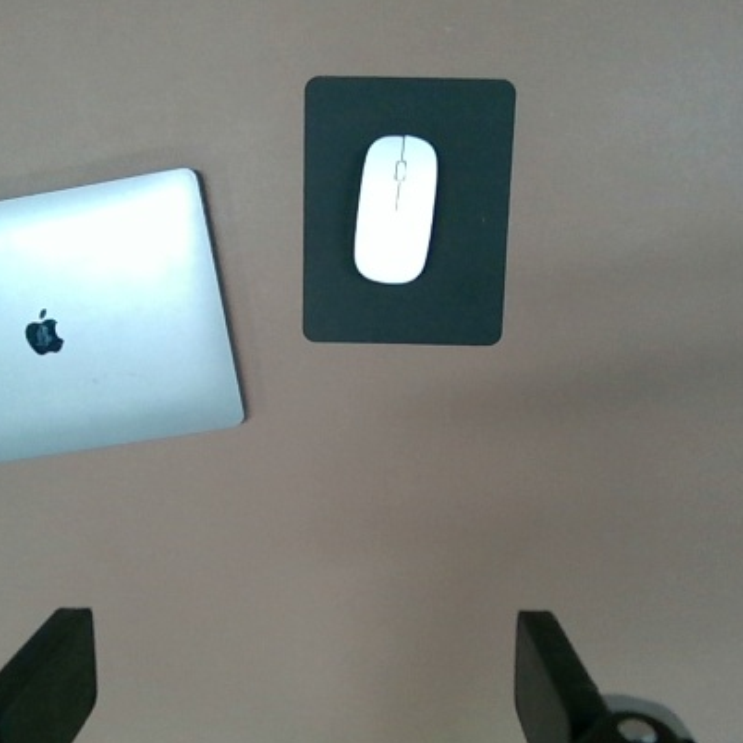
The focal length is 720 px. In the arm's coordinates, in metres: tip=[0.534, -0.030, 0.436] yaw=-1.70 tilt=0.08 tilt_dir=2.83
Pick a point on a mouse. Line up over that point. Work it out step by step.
Mouse: pixel (400, 180)
Where the gripper would land: (345, 362)
Offset right in the image: about 0.045 m
Offset up in the image: about 0.145 m
Image right, in the arm's axes = (cos(yaw), sin(yaw)) = (cos(-1.70), sin(-1.70)) = (-0.129, -0.992)
Image up, in the arm's axes = (-sin(yaw), cos(yaw)) = (0.992, -0.129)
Move = offset right * image right + offset up * image up = 0.045 * (-0.129, -0.992) + 0.145 * (0.992, -0.129) = (0.138, -0.063) m
Target = tip + move = (0.534, -0.030) + (0.138, -0.063) = (0.672, -0.093) m
Length of the move = sqrt(0.138^2 + (-0.063)^2) = 0.152 m
Lined up before moving (within 0.02 m)? 0.152 >= 0.02, so no
